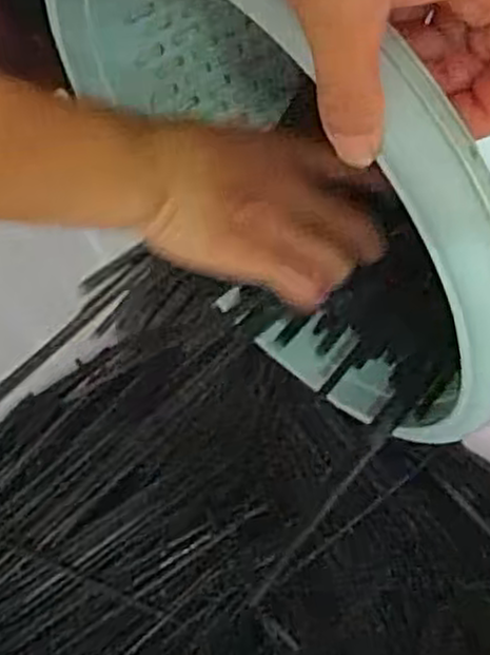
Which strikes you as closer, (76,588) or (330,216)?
(330,216)

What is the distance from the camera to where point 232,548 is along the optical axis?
703 mm

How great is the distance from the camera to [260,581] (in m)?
0.696

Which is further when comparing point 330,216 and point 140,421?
point 140,421

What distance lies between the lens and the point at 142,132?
35.2 centimetres

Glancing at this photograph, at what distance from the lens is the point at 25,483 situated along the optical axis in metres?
0.725

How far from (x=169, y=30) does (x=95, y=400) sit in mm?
386

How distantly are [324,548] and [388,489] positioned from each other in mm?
75

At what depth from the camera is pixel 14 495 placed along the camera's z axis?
72.4 centimetres

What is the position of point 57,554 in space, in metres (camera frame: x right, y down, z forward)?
(-0.156, 0.189, 0.711)

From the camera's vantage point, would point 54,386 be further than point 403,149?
Yes

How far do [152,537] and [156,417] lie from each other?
101 millimetres

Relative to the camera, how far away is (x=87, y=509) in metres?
0.717

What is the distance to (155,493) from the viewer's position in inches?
28.21

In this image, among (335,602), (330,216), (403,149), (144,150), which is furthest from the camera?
(335,602)

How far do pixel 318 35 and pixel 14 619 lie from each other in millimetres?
618

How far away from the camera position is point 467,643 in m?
0.663

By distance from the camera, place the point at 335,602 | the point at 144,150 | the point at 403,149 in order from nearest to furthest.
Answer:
the point at 403,149 → the point at 144,150 → the point at 335,602

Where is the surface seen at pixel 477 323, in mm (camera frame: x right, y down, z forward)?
(82, -2, 274)

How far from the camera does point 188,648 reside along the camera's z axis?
0.684 metres

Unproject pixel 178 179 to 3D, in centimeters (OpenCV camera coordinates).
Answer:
(-2.9, -6.7, 35.8)

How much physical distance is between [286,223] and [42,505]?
443 millimetres

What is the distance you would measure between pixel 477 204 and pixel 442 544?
1.654 ft
